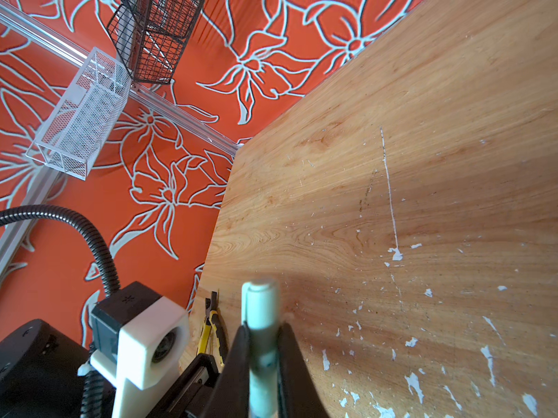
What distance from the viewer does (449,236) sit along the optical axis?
0.229m

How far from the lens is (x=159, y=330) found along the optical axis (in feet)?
0.400

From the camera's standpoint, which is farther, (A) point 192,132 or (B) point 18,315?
(A) point 192,132

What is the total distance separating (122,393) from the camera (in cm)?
12.4

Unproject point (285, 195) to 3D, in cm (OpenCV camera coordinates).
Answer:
(1.2, -2.6, 47.5)

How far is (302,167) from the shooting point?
0.462m

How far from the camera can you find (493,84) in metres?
0.246

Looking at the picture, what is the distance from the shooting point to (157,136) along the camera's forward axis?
712mm

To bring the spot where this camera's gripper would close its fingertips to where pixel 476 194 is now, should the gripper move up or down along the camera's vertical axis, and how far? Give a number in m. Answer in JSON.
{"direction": "up", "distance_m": 0.061}

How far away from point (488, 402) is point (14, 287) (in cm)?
77.7

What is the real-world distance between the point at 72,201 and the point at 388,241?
0.705 meters

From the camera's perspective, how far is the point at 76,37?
22.06 inches

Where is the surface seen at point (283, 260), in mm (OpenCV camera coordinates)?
(6, 82, 408)

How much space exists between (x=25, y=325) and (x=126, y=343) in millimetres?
126

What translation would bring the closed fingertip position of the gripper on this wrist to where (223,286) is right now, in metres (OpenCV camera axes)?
(-0.125, 0.121, 0.452)

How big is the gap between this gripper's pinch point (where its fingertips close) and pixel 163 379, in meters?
0.106

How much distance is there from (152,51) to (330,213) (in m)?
0.579

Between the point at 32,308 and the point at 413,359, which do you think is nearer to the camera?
the point at 413,359

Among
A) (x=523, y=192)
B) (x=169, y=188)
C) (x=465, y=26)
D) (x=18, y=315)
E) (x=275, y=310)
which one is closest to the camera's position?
(x=275, y=310)

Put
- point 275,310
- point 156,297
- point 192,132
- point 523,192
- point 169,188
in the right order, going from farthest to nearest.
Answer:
point 192,132 → point 169,188 → point 523,192 → point 156,297 → point 275,310

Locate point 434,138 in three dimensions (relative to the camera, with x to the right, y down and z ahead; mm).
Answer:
(174, -76, 275)

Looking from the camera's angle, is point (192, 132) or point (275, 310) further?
point (192, 132)

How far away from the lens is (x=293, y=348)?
0.079m

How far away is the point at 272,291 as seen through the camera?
0.287 feet

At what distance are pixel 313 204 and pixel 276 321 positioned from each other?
0.317 meters

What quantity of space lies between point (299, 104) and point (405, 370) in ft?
1.684

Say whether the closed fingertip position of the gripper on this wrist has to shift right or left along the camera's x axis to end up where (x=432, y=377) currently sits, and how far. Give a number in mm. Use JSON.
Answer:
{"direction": "right", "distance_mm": 132}
